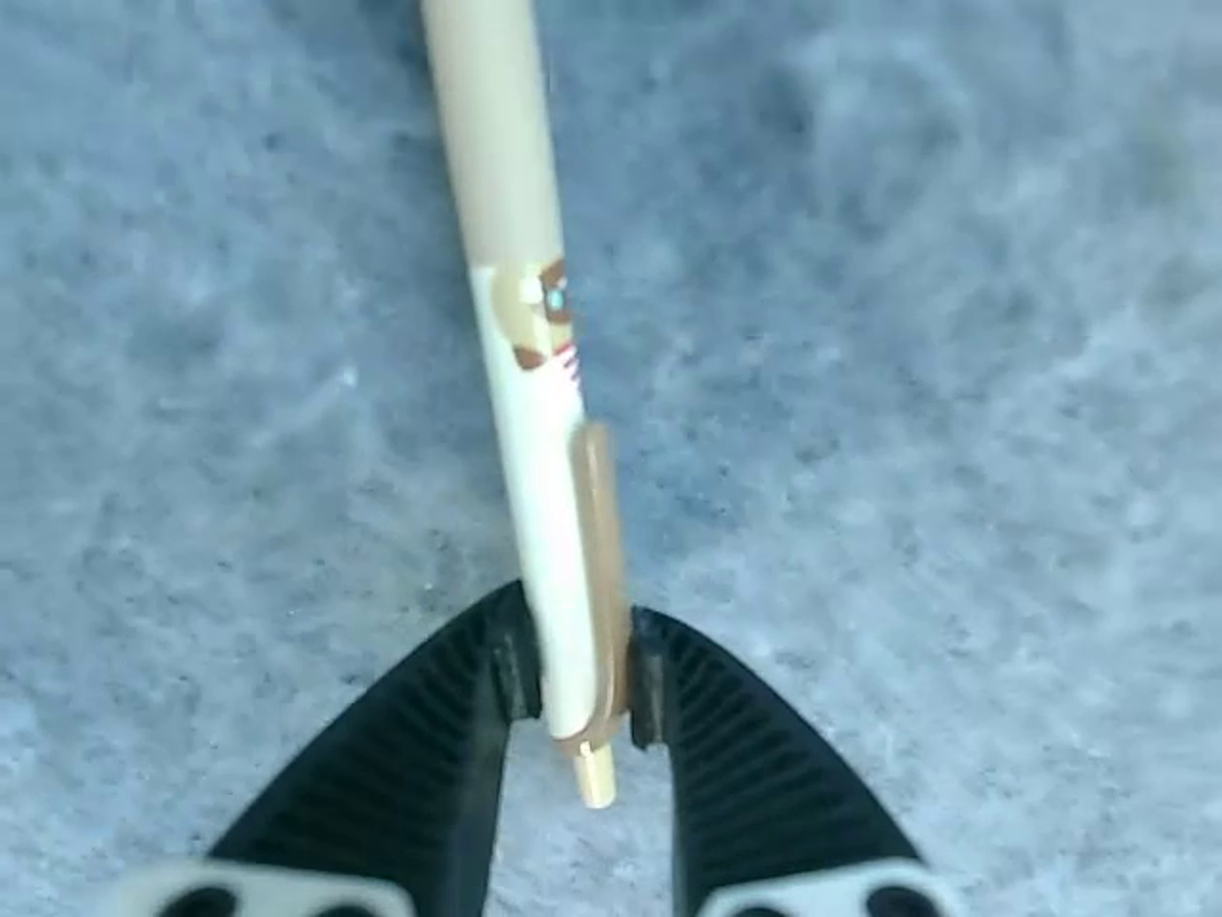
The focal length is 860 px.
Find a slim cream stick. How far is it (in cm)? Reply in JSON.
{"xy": [482, 39], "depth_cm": 8.6}
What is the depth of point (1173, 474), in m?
0.116
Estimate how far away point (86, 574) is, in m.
0.141
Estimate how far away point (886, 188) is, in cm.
10.2
